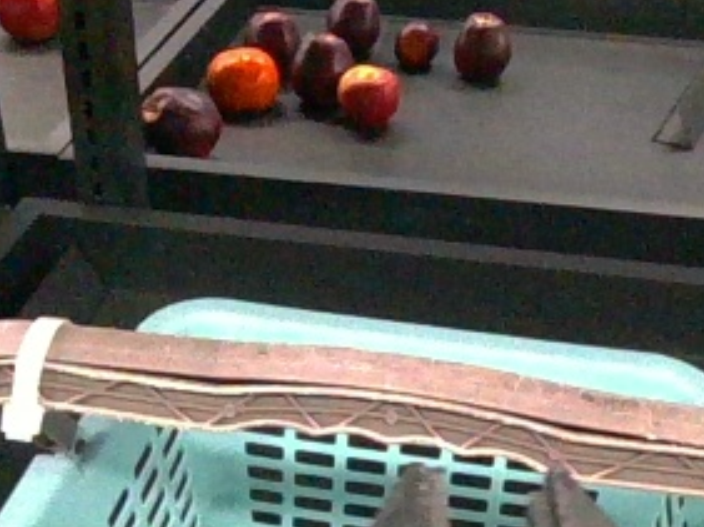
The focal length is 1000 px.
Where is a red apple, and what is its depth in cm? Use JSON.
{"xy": [370, 91], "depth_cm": 118.3}
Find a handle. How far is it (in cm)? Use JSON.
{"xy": [108, 373], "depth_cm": 28.9}
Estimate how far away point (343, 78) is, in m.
1.210
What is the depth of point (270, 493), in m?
0.552
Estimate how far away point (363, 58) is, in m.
1.405
